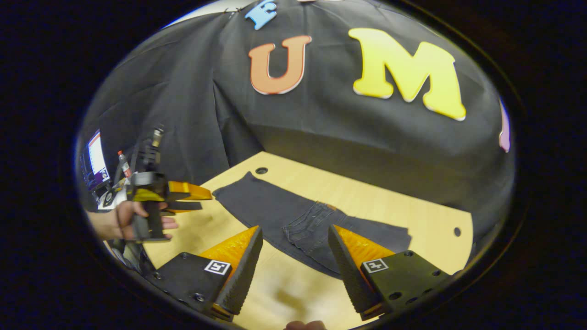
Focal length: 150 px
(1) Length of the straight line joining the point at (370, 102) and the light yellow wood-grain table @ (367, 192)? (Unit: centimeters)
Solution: Approximately 36.5 cm
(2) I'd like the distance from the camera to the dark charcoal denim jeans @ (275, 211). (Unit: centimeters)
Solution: Approximately 40.7 cm
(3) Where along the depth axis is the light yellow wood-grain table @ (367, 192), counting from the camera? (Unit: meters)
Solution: Approximately 0.510 m
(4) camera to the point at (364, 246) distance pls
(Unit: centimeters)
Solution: Approximately 9.5 cm
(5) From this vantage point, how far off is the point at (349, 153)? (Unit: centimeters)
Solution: Approximately 50.2 cm
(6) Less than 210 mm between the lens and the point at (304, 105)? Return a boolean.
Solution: False
